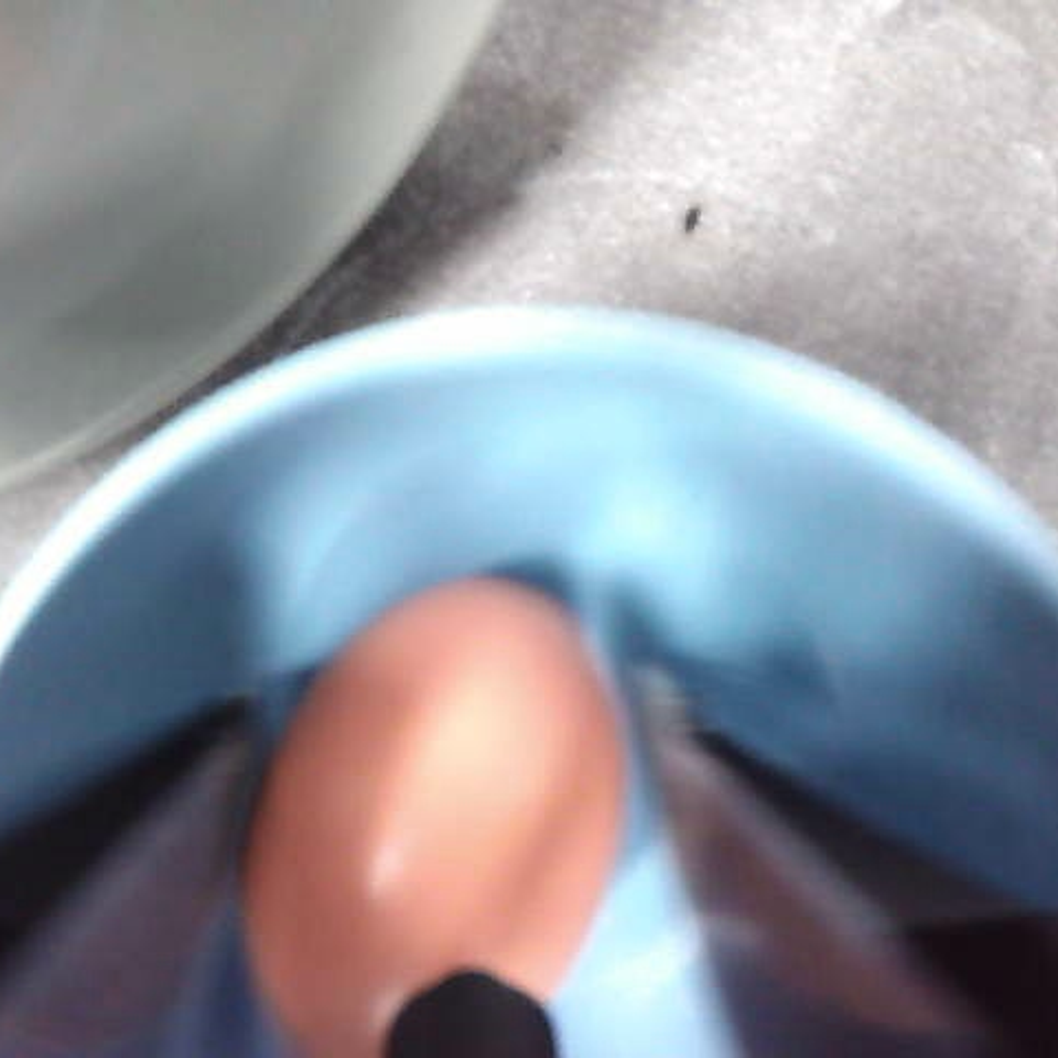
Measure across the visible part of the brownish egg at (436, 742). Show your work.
True span ≈ 4.2 cm
Opposite edges: (436, 589), (436, 977)
Span in pixels = 977 - 589 = 388 px
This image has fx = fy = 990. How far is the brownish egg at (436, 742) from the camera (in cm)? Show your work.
Depth = focal length · true span / span in pixels = 990 · 4.2 / 388 = 10.7 cm
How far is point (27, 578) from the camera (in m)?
0.101
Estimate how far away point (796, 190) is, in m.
0.150
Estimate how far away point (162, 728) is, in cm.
12.3
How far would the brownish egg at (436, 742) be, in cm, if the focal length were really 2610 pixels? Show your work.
Depth = focal length · true span / span in pixels = 2610 · 4.2 / 388 = 28.3 cm
